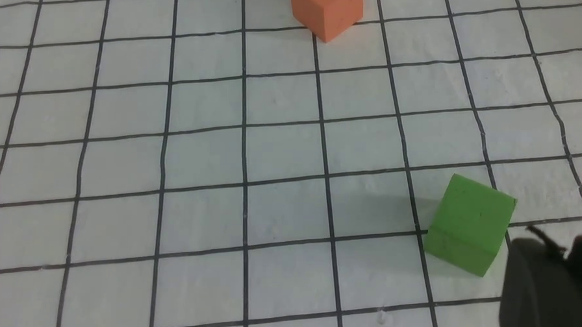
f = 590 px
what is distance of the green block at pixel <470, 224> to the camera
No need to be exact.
~29 cm
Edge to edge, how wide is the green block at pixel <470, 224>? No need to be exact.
~3 cm
